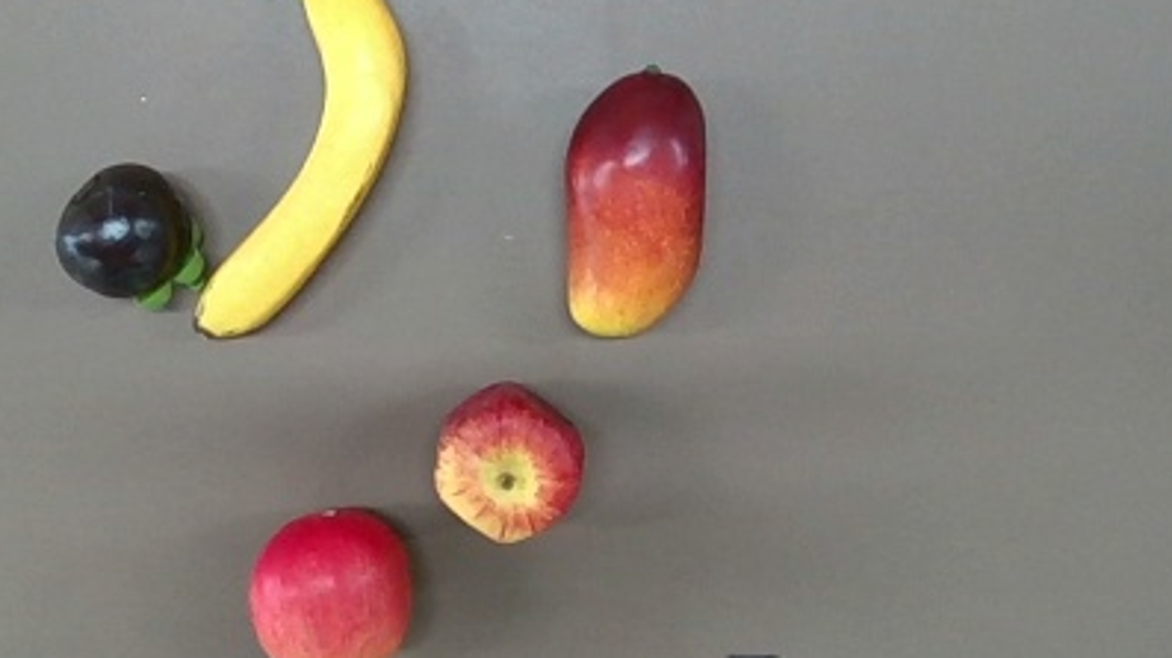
Camera-to-red apple at <506, 470> range (mm)? -> About 514 mm.
For a two-finger grasp, how wide is the red apple at <506, 470> (mm)? -> Around 67 mm across.
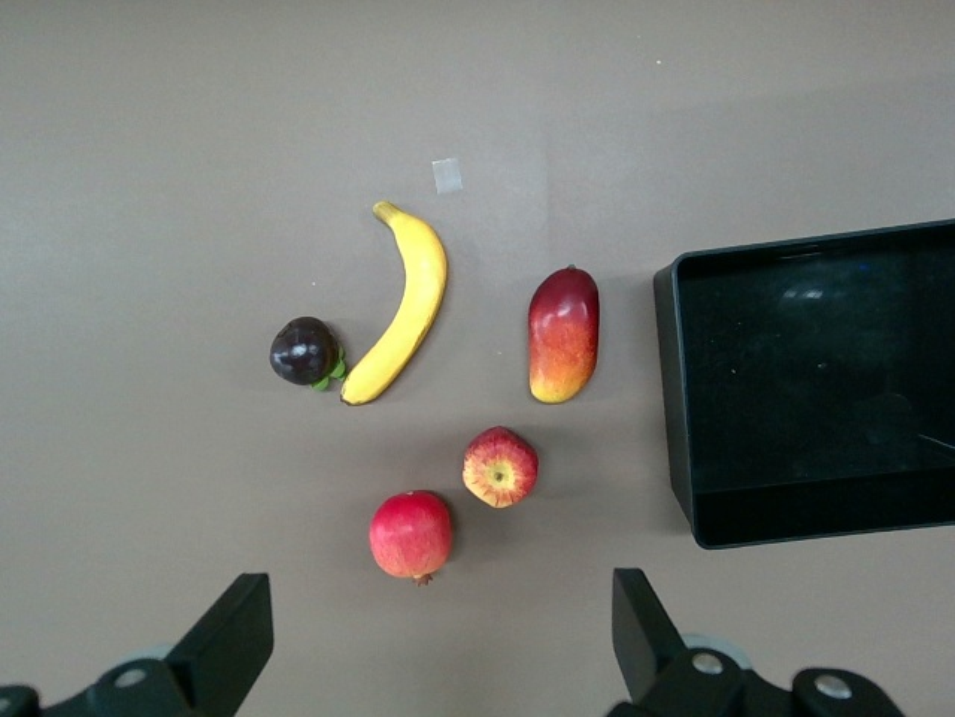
Camera-to-red apple at <499, 456> range (mm)? -> About 511 mm.
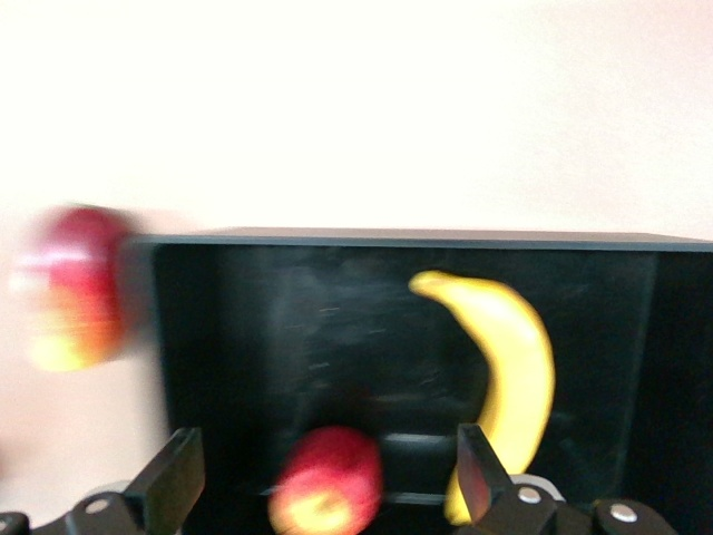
Camera-to-red apple at <70, 266> range (mm)? -> About 269 mm.
